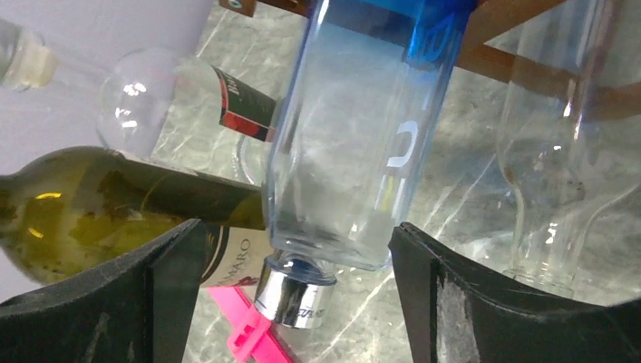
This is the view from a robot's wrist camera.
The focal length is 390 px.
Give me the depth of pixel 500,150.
20.3 centimetres

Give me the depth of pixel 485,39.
16.5 centimetres

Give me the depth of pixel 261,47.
42.0 centimetres

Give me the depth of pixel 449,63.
15.1 centimetres

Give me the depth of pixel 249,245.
24.6 centimetres

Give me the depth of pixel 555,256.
18.5 centimetres

